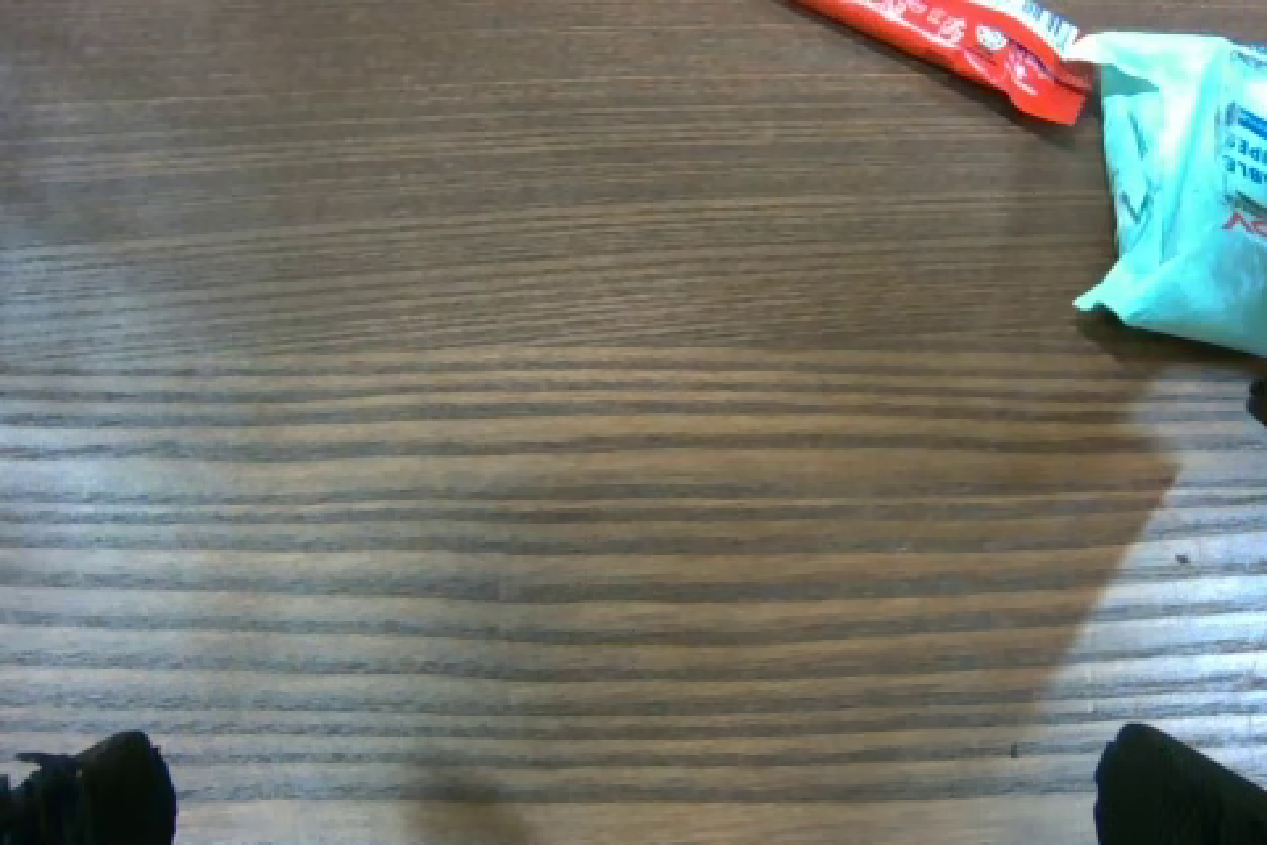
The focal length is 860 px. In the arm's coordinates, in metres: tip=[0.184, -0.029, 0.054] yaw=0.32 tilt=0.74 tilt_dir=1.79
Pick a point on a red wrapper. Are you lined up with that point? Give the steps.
Red wrapper: pixel (997, 40)
Where the gripper would land if lowered straight down: (618, 754)
Gap right in the image ≈ 0.087 m
Gap up in the image ≈ 0.165 m
Image right, in the arm's axes = (cos(yaw), sin(yaw)) = (cos(0.32), sin(0.32)) = (0.949, 0.315)
Image up, in the arm's axes = (-sin(yaw), cos(yaw)) = (-0.315, 0.949)
Move = gap right × image right + gap up × image up = 0.087 × (0.949, 0.315) + 0.165 × (-0.315, 0.949) = (0.031, 0.184) m
Target = tip + move = (0.184, -0.029) + (0.031, 0.184) = (0.215, 0.155) m
Distance to move = √(0.031² + 0.184²) = 0.187 m
Lined up (within 0.02 m)? 0.187 ≥ 0.02, so no
